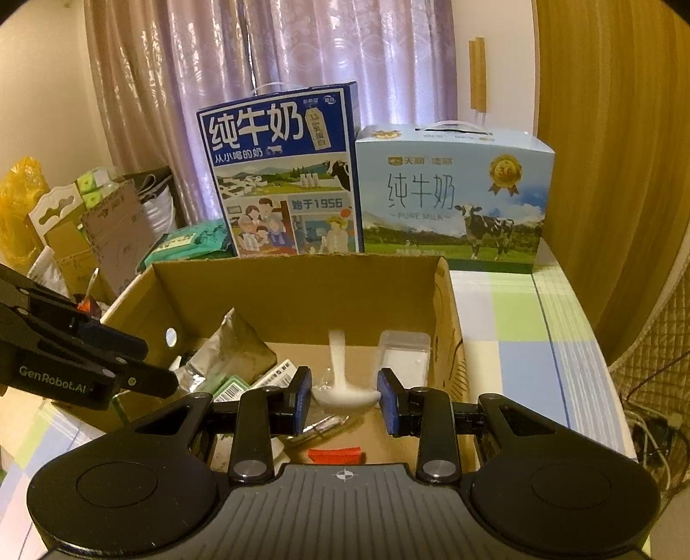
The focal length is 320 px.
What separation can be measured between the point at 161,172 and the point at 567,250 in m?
1.65

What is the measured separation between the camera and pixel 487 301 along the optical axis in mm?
419

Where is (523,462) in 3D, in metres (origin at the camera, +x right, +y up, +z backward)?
(0.037, -0.034, -0.053)

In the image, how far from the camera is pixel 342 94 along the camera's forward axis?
0.35 meters

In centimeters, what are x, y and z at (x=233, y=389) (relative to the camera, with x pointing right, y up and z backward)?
(-10.4, -8.6, -28.0)

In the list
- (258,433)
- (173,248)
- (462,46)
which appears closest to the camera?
(258,433)

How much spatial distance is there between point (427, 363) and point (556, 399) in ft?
0.52

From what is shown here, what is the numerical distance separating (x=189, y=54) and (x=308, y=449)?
1593 mm

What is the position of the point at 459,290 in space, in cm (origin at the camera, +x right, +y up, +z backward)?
(16.4, 1.1, -44.4)

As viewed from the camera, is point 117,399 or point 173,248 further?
point 173,248

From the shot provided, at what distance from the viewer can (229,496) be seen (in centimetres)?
4.8

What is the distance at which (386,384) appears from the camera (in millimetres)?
118

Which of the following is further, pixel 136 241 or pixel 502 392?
pixel 136 241

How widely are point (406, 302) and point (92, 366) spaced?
0.913 feet

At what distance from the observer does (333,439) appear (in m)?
0.29

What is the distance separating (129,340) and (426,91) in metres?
1.29

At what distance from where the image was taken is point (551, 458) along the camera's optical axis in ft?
0.17

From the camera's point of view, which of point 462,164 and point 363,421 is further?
point 462,164

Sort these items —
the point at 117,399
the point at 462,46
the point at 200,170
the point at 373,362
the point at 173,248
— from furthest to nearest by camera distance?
the point at 200,170, the point at 462,46, the point at 173,248, the point at 373,362, the point at 117,399

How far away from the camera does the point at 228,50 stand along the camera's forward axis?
101.0 cm

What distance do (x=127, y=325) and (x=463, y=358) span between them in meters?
0.33

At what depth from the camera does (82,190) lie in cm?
102.4

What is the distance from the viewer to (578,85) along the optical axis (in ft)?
1.14
